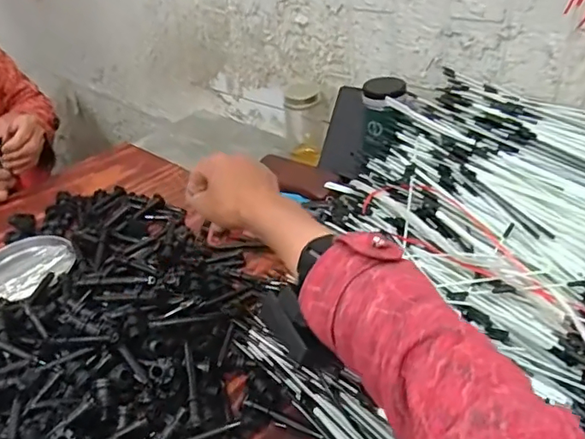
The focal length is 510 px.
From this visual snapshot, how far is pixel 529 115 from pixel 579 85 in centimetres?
7.8

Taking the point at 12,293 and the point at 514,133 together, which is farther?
the point at 12,293

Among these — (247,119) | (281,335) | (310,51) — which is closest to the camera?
(281,335)

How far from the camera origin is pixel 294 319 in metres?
0.375

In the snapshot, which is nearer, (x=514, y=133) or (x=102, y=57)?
(x=514, y=133)

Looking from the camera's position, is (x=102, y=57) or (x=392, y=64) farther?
(x=102, y=57)

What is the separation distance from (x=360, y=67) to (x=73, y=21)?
1.066m

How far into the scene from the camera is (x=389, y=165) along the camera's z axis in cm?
61.3

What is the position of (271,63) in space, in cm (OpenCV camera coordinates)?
(-4.1, -30.2, 99.8)

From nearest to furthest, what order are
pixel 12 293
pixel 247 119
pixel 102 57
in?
pixel 12 293
pixel 247 119
pixel 102 57

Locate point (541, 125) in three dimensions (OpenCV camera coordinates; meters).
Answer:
(0.297, -0.112, 0.621)

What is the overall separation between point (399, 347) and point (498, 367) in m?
0.050

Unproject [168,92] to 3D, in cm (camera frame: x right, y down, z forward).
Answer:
(-31.7, -32.2, 130.5)

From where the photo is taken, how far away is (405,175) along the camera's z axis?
593 mm

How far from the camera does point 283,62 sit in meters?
0.967

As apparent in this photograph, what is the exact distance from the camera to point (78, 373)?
516 mm

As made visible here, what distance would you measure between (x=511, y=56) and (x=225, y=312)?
49.6 centimetres

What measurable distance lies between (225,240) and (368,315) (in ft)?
1.545

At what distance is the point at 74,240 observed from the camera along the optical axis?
2.488 ft

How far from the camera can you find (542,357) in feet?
1.537

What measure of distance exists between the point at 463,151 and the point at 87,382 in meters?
0.481

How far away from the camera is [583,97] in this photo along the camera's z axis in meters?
0.653

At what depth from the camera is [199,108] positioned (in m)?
1.232
